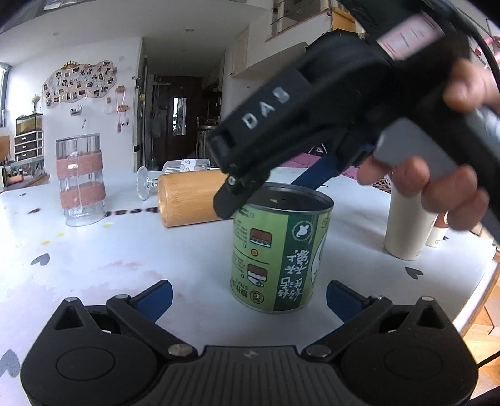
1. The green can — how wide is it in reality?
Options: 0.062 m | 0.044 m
0.062 m
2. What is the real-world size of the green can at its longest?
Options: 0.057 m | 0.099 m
0.099 m
